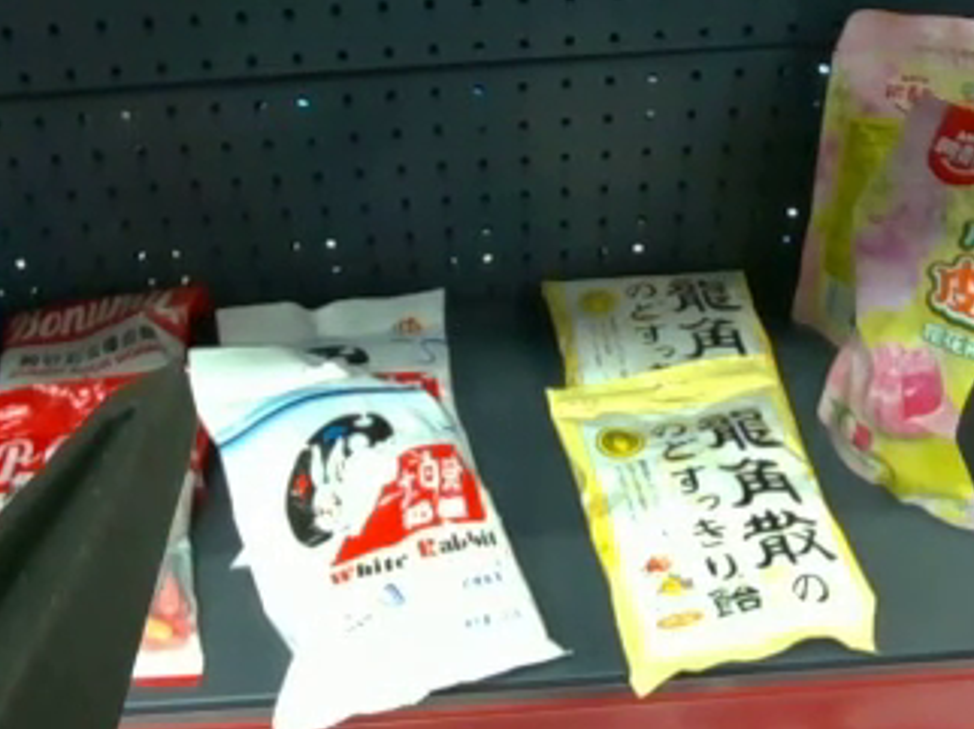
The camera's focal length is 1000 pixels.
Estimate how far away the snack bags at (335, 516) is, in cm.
47.1
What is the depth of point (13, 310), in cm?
60.5
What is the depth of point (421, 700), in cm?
43.5
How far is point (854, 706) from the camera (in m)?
0.461
